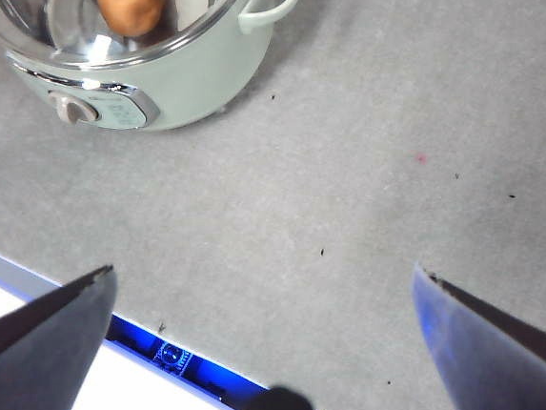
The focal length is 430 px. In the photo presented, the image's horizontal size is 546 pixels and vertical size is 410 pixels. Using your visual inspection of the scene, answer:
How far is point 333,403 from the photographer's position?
0.379 m

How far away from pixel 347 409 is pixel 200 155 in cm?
27.1

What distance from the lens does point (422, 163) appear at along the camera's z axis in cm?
42.0

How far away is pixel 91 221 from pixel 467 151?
375 mm

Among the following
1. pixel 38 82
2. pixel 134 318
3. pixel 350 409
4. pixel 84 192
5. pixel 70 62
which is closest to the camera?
pixel 70 62

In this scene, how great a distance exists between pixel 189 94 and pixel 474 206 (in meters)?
0.282

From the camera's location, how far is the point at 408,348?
0.386m

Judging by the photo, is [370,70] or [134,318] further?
[370,70]

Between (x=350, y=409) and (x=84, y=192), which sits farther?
(x=84, y=192)

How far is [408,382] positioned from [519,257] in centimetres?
15.3

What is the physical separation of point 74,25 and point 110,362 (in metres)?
0.310

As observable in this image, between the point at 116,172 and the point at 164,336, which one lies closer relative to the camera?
the point at 164,336

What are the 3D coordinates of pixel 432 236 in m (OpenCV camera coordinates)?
(0.149, 0.030, 0.405)

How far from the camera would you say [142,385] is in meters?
0.387

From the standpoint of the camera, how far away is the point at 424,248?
15.88 inches

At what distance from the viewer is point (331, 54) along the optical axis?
0.448 metres

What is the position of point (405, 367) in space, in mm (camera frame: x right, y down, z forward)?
(116, 143, 383)

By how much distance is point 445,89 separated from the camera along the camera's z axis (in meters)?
0.434

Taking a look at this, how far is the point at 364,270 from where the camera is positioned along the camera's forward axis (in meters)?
0.402

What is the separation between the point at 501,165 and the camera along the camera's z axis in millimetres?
416

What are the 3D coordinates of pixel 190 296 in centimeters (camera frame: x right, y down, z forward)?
(-7.8, 8.5, 40.5)

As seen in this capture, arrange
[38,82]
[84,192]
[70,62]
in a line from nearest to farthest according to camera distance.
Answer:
1. [70,62]
2. [38,82]
3. [84,192]

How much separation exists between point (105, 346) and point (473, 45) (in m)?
0.466
